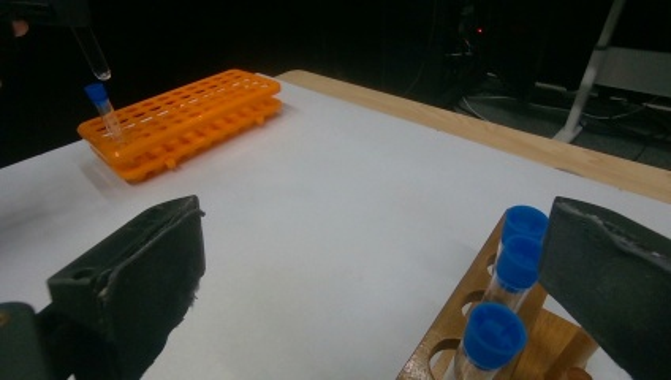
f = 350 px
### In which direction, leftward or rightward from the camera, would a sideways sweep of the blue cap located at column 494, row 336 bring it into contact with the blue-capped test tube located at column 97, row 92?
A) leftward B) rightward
A

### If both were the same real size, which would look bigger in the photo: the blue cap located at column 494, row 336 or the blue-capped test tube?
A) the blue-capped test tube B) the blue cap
B

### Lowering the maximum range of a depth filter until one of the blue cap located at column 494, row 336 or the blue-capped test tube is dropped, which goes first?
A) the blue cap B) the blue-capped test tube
B

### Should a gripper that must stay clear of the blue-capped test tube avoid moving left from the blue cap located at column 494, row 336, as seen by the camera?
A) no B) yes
B

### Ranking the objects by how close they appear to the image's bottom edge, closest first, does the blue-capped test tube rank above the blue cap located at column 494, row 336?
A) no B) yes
A

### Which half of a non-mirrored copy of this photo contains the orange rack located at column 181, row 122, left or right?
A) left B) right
A

